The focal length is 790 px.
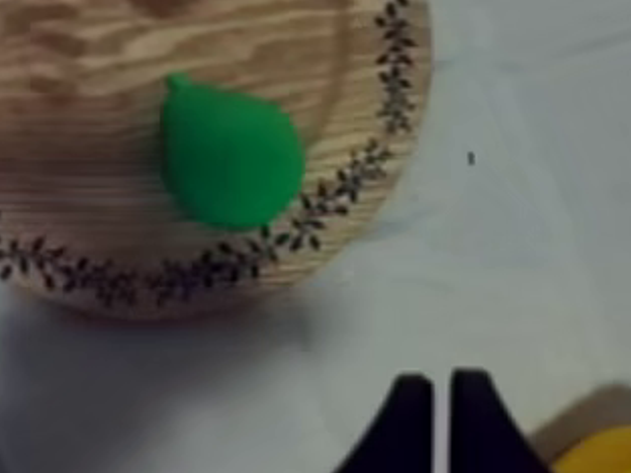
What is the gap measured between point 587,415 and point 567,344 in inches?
1.89

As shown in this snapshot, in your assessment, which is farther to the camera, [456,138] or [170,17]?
[456,138]

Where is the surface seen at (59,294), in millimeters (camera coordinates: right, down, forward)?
(-123, 27, 362)

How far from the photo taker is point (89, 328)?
1.232ft

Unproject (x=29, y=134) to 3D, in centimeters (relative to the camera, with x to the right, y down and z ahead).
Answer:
(-14.4, -4.9, 37.1)

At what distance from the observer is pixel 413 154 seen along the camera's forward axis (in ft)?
1.417

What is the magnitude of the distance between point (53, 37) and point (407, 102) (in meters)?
0.193

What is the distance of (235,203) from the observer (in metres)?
0.352

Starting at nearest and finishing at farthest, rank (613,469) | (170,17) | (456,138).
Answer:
(613,469) < (170,17) < (456,138)

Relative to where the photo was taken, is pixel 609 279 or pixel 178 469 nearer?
pixel 178 469

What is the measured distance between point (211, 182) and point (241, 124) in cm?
2.9

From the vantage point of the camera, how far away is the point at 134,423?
37.9cm

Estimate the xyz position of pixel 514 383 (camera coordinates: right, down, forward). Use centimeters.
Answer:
(11.4, 8.6, 44.0)

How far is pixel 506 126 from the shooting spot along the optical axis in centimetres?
45.2

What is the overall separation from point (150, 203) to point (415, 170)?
146 mm

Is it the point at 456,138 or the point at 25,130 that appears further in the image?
the point at 456,138

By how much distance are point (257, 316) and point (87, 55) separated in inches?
6.25

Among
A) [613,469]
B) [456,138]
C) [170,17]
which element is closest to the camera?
[613,469]

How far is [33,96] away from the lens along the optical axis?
374mm

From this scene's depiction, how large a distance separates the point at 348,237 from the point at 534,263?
0.398 feet

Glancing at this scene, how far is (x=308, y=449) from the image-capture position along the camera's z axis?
403mm

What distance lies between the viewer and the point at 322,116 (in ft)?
1.353

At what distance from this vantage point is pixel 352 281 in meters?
0.416
